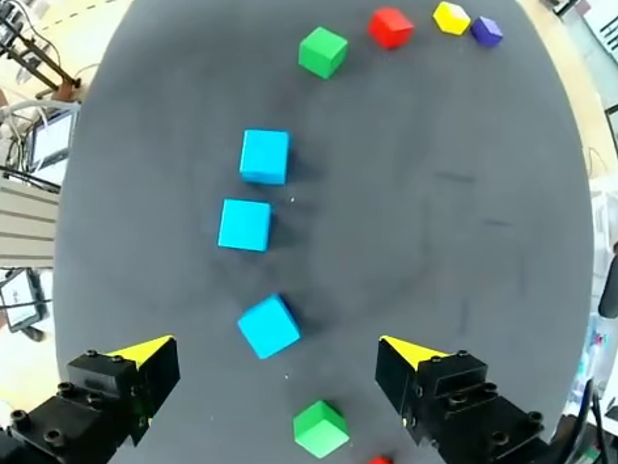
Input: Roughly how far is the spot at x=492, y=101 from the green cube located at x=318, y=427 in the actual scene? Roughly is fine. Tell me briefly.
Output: Close to 0.36 metres.
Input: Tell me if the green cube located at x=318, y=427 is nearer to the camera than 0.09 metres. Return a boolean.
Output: False
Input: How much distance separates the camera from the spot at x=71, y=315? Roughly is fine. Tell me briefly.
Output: Roughly 0.17 metres.
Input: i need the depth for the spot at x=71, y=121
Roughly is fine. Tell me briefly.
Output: Around 0.57 metres.
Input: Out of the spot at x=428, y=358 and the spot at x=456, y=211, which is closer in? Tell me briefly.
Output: Looks like the spot at x=428, y=358.
